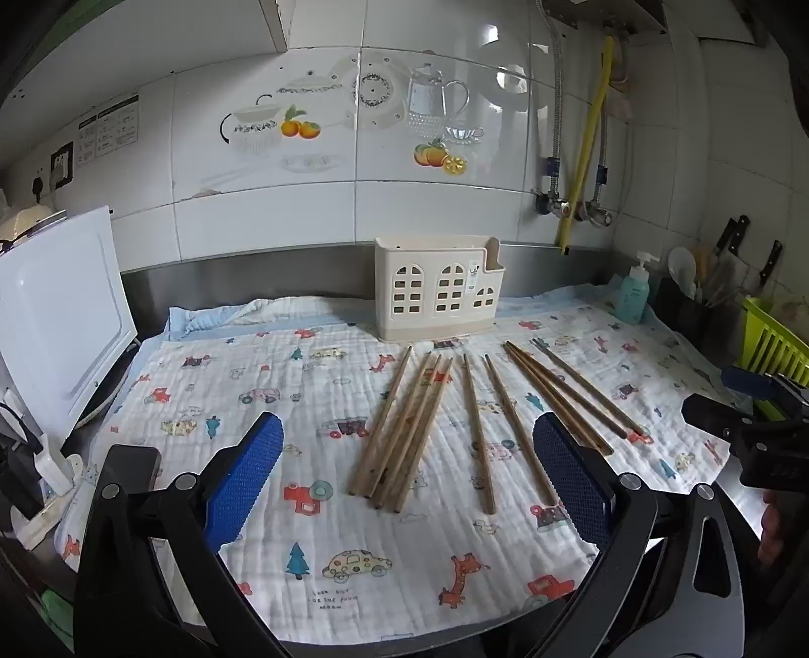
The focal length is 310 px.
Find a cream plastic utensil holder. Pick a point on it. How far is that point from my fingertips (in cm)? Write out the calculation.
Where the fingertips would meet: at (407, 408), depth: about 13.1 cm
Cream plastic utensil holder: at (436, 284), depth: about 42.8 cm
Ahead = object depth - fingertip depth = 42.8 - 13.1 = 29.7 cm
Right of the fingertips: about 3.9 cm
Down from the fingertips: about -9.4 cm
Total distance = sqrt(ahead^2 + right^2 + down^2) = sqrt(29.7^2 + 3.9^2 + (-9.4)^2) = 31.4 cm
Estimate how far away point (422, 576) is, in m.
0.175
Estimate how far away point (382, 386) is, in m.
0.371
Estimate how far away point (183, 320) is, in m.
0.451
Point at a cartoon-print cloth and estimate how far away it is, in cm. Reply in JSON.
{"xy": [329, 570], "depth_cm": 17.5}
